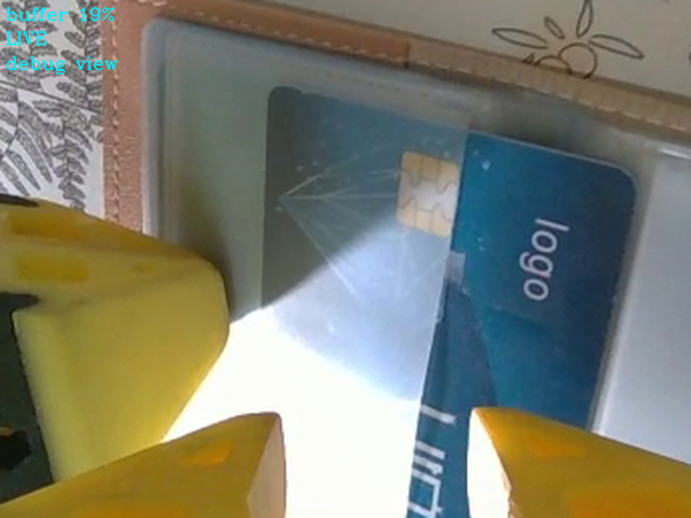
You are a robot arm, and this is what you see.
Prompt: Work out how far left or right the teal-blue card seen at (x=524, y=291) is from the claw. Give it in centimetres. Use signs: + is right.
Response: 2.0

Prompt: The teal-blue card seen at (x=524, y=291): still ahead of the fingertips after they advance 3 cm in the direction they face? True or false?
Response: false

